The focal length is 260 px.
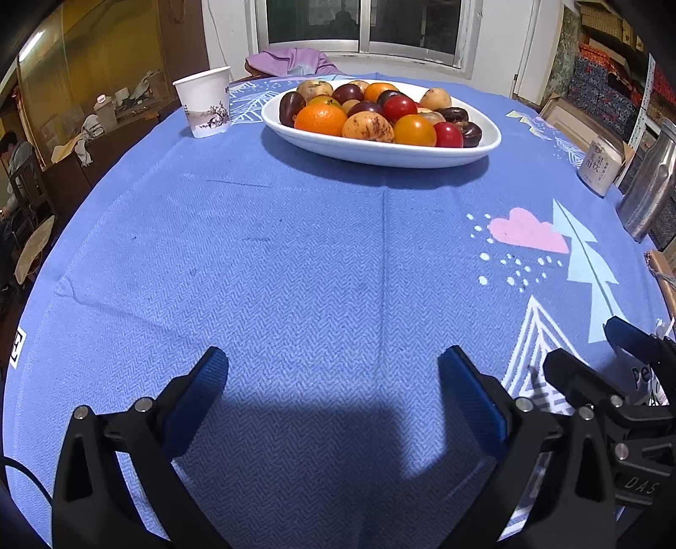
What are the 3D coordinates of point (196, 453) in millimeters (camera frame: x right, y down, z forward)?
(-60, 77, 82)

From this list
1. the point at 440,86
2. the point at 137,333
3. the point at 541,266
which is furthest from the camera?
the point at 440,86

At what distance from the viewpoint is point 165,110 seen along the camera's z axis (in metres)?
0.665

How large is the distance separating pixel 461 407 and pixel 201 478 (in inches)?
4.47

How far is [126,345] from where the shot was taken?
0.352 ft

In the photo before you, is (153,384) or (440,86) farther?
(440,86)

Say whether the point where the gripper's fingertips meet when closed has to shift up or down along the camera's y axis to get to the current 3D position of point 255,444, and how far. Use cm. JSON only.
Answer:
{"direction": "down", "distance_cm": 3.4}

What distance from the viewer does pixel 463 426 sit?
0.300ft

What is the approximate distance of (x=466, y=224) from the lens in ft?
0.538

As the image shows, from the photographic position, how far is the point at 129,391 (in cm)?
9.3

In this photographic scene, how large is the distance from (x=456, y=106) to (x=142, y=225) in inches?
14.80

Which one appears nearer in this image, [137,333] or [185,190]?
[137,333]

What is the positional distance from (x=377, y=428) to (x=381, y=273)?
79 mm

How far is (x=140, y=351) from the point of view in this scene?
0.350ft

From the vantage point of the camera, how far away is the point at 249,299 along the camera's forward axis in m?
0.129

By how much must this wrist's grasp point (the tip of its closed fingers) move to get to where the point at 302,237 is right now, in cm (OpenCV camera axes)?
(-1.9, -6.0, 2.4)

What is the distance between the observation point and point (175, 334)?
0.378 ft

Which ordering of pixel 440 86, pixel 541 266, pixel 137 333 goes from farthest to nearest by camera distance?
pixel 440 86 → pixel 541 266 → pixel 137 333

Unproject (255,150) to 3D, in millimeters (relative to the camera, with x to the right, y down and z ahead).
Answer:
(-76, -124, 223)

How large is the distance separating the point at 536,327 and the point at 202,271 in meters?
0.201

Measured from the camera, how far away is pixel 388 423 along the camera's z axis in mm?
95

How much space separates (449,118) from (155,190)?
309mm

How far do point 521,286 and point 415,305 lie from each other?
0.078m

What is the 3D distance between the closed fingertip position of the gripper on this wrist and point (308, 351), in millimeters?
20

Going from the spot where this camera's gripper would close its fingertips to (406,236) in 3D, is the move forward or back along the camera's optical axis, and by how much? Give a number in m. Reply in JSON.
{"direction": "forward", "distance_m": 0.025}

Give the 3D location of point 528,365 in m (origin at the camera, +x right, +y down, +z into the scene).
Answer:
(0.104, 0.047, 0.105)

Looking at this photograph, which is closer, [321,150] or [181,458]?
[181,458]
